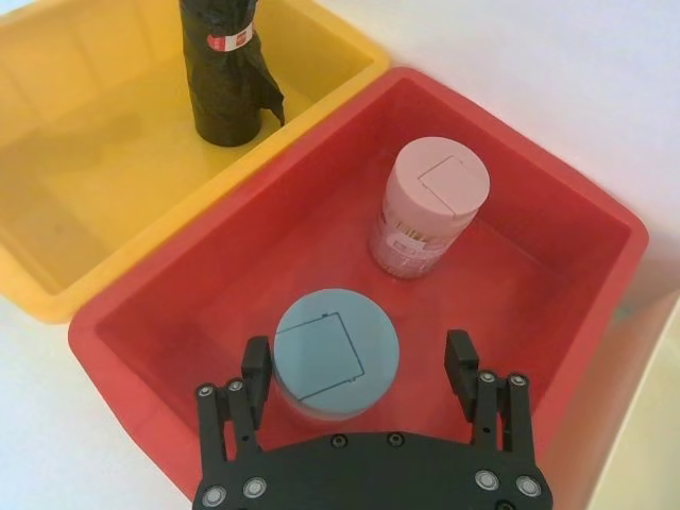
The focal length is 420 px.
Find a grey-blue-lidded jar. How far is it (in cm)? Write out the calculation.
Pixel: (337, 356)
Opposite edges: (335, 289), (335, 418)
Apparent span = 418 - 289 = 129 px
True span: about 4.8 cm
Depth = focal length * true span / apparent span = 420 * 4.8 / 129 = 15.6 cm
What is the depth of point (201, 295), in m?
0.225
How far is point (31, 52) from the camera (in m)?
0.251
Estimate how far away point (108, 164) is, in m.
0.281
